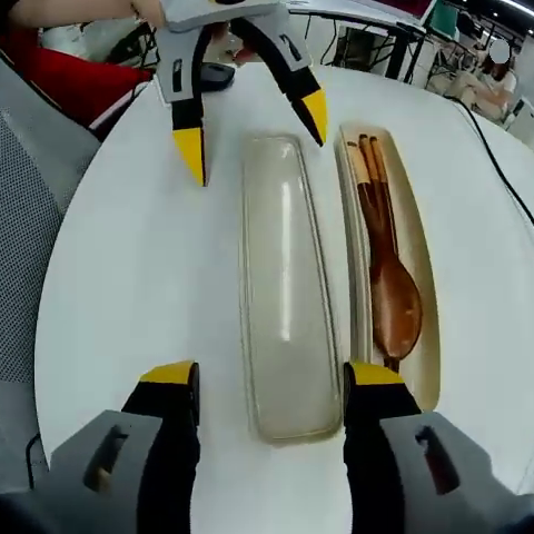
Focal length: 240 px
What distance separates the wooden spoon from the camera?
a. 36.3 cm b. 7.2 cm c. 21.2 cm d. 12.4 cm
d. 12.4 cm
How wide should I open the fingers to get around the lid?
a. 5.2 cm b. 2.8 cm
a. 5.2 cm
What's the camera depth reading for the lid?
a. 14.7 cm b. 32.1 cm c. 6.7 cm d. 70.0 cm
a. 14.7 cm
